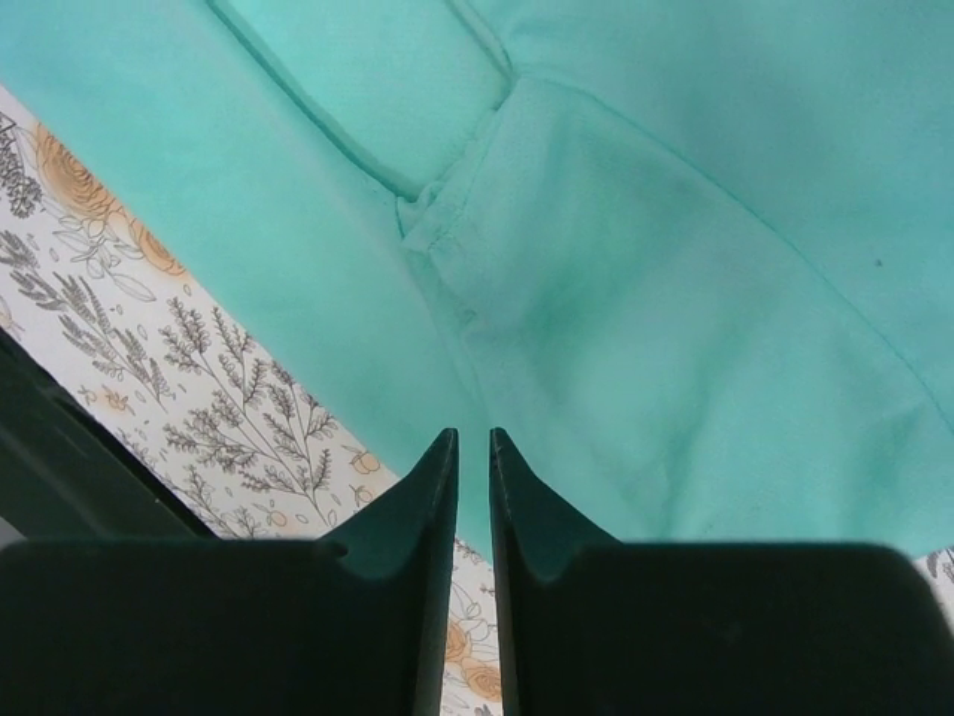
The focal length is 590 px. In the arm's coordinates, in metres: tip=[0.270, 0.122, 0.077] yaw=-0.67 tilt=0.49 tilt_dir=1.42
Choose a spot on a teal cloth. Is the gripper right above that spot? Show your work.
Teal cloth: pixel (671, 269)
Going straight down, the gripper lands at: (518, 347)
Error right in the image: about 0.046 m
Error up in the image: about 0.030 m
Image right, in the arm's axes = (cos(yaw), sin(yaw)) = (cos(-0.67), sin(-0.67)) = (0.784, -0.621)
Image up, in the arm's axes = (-sin(yaw), cos(yaw)) = (0.621, 0.784)
Move = error right * image right + error up * image up = 0.046 * (0.784, -0.621) + 0.030 * (0.621, 0.784) = (0.055, -0.005) m
Target = tip + move = (0.270, 0.122) + (0.055, -0.005) = (0.325, 0.117) m
Distance to move = sqrt(0.055^2 + (-0.005)^2) = 0.055 m
Lined up (within 0.02 m)? 0.055 >= 0.02, so no
